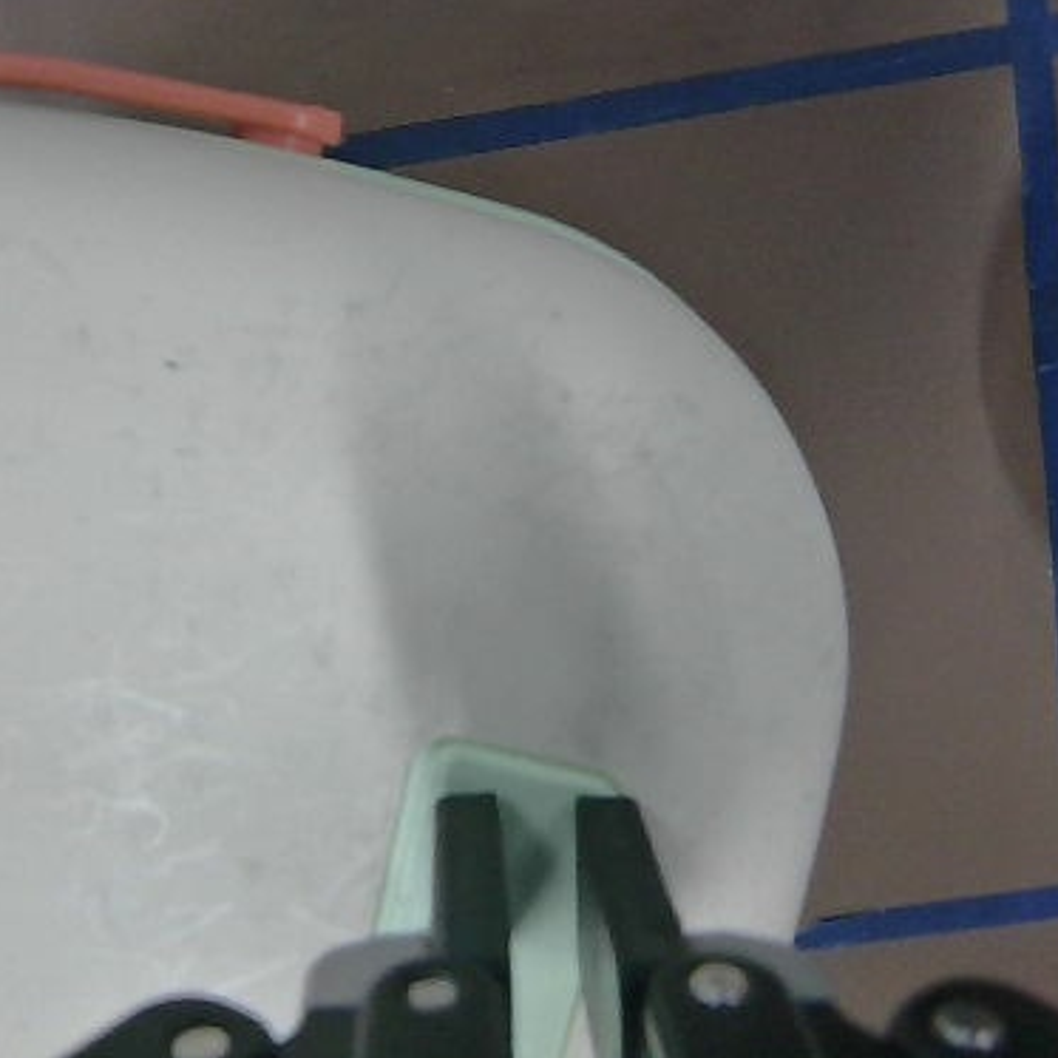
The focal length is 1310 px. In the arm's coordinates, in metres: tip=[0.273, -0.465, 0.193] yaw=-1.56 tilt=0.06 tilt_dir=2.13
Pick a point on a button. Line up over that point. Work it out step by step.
Button: at (438, 787)
Going straight down, the gripper lands at: (536, 873)
Gap right in the picture ~ -0.013 m
Gap up in the picture ~ 0.010 m
Picture right, in the arm's axes = (cos(yaw), sin(yaw)) = (cos(-1.56), sin(-1.56)) = (0.011, -1.000)
Picture up, in the arm's axes = (-sin(yaw), cos(yaw)) = (1.000, 0.011)
Move = gap right * picture right + gap up * picture up = -0.013 * (0.011, -1.000) + 0.010 * (1.000, 0.011) = (0.010, 0.013) m
Goal = tip + move = (0.273, -0.465) + (0.010, 0.013) = (0.283, -0.452) m
Distance to move = sqrt(0.010**2 + 0.013**2) = 0.016 m
Lined up to begin with (within 0.02 m)? 0.016 < 0.02, so yes
